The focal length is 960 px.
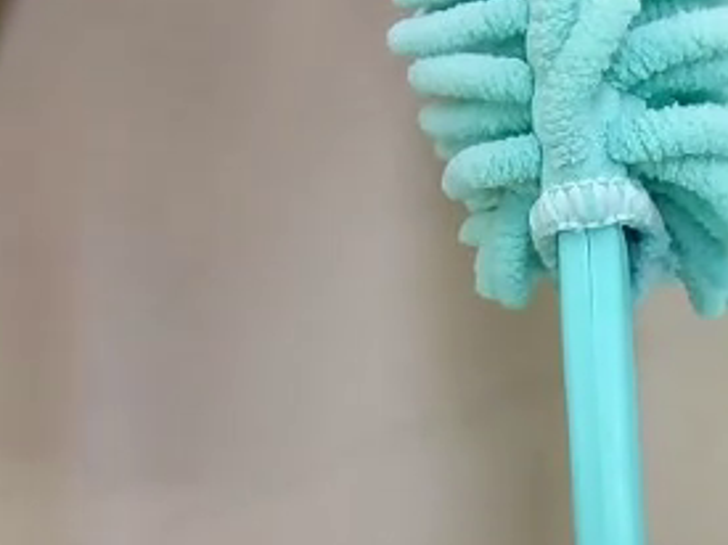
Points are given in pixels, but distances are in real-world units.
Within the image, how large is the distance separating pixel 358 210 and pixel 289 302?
49 millimetres

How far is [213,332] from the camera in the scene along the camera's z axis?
407 mm

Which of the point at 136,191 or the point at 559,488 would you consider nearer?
the point at 559,488

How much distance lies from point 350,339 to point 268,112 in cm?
11.1

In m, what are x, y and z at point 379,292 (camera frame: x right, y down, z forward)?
(0.007, 0.008, 0.407)

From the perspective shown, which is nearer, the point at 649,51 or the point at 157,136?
the point at 649,51

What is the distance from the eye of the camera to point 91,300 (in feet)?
1.362

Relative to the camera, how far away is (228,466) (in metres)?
0.392

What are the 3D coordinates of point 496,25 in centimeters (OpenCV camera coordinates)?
(1.8, -3.6, 13.6)

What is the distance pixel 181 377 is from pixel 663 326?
0.675ft

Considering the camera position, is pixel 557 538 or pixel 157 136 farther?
pixel 157 136

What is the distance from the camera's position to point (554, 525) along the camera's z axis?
37.7 cm

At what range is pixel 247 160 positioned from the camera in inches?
16.79

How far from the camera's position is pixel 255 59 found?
0.440 m

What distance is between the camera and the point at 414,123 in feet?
1.397

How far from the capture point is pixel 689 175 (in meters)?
0.128

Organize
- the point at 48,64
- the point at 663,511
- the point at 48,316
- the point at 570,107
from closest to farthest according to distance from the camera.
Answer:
the point at 570,107 < the point at 663,511 < the point at 48,316 < the point at 48,64

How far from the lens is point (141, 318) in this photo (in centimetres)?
41.1

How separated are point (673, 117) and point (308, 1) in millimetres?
345

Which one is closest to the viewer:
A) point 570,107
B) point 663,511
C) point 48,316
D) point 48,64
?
point 570,107

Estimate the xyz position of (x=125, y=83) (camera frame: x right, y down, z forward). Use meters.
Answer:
(-0.113, -0.090, 0.442)

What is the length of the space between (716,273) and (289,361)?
278mm

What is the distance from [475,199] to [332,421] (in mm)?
265
